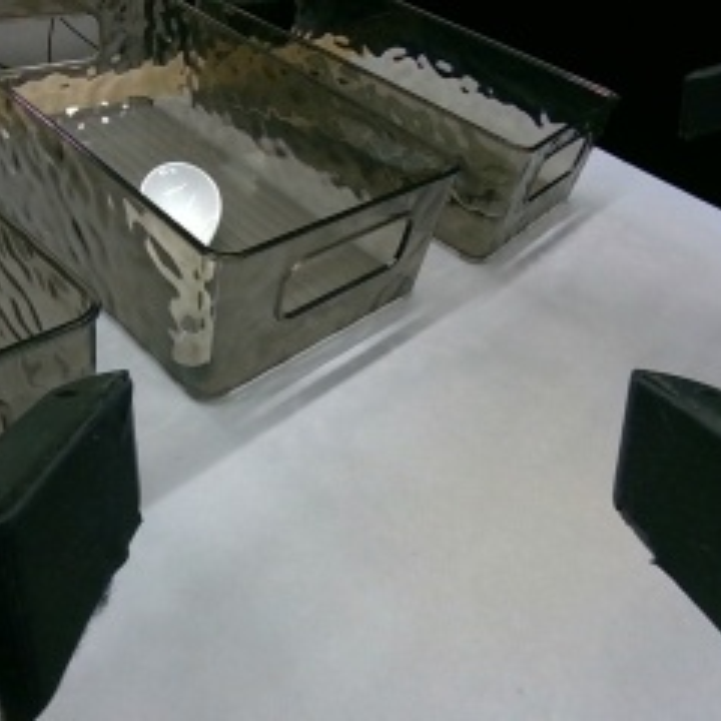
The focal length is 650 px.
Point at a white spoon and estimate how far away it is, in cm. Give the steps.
Location: (178, 187)
Opposite edges: (157, 168), (217, 219)
Size in the image = √((217 − 157)² + (219 − 168)²) = 79 px
Physical size ≈ 4.3 cm
Distance = focal length × physical size / size in the image = 650 × 4.3 / 79 = 35.4 cm
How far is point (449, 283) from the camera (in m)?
0.374
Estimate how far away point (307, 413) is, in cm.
28.2
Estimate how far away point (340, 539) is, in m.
0.241
